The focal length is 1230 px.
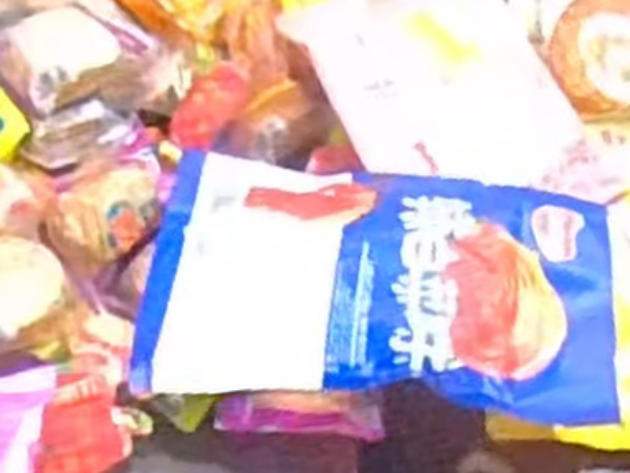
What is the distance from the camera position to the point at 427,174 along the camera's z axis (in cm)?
51.7

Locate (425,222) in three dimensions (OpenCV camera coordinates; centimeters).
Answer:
(4.3, -0.6, 48.7)

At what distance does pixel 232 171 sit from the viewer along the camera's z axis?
1.701 ft

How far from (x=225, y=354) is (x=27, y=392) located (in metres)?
0.07

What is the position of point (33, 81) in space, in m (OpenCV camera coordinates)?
(-0.112, -0.062, 0.486)

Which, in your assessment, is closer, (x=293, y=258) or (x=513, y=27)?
(x=293, y=258)

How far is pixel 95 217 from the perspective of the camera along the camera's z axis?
474mm

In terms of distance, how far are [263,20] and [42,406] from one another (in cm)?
20.8

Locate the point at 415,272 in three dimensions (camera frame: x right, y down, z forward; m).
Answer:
(0.038, 0.013, 0.470)

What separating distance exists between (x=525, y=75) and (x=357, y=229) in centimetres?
12.8

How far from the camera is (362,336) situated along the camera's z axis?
45.0 centimetres

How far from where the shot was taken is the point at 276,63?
54.6cm

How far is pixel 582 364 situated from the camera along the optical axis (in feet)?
1.49

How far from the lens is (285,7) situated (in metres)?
0.56

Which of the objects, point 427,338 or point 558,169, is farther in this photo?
point 558,169

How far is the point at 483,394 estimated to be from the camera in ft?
1.46

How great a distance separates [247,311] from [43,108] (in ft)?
0.38

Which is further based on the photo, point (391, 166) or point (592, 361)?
point (391, 166)

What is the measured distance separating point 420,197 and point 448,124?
0.05 metres

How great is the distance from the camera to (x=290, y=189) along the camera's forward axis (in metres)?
0.51
